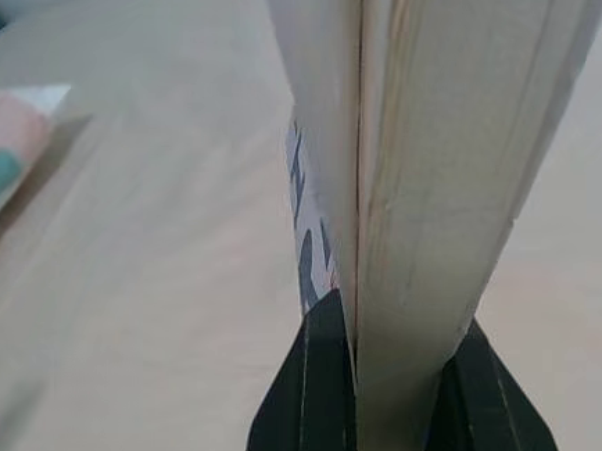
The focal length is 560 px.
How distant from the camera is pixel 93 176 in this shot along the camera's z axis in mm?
567

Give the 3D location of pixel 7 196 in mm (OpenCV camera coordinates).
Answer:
(-277, -27, 541)

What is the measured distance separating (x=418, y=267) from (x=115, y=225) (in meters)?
0.468

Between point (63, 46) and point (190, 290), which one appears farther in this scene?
point (63, 46)

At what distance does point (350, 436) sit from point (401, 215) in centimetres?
2.7

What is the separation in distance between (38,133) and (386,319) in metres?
0.585

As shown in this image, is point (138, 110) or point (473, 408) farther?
point (138, 110)

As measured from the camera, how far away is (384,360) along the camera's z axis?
0.232 ft

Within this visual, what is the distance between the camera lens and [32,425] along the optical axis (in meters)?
0.372

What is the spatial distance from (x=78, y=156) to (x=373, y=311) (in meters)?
0.598

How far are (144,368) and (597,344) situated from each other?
0.888 ft

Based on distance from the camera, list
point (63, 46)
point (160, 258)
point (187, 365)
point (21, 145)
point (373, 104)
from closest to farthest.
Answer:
1. point (373, 104)
2. point (187, 365)
3. point (160, 258)
4. point (21, 145)
5. point (63, 46)

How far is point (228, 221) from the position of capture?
0.445 metres

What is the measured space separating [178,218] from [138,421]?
0.585 feet

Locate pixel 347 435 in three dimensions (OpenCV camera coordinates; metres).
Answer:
(0.005, 0.024, 0.065)

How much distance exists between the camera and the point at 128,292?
1.411ft

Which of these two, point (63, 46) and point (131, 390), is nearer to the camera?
point (131, 390)

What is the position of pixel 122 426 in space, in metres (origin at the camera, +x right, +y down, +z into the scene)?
(-0.109, 0.123, 0.347)

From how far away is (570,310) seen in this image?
29.0cm

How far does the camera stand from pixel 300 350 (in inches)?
3.00

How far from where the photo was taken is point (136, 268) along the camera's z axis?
1.464 ft

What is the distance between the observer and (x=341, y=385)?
7.0 centimetres

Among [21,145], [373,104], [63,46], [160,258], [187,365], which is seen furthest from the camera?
[63,46]
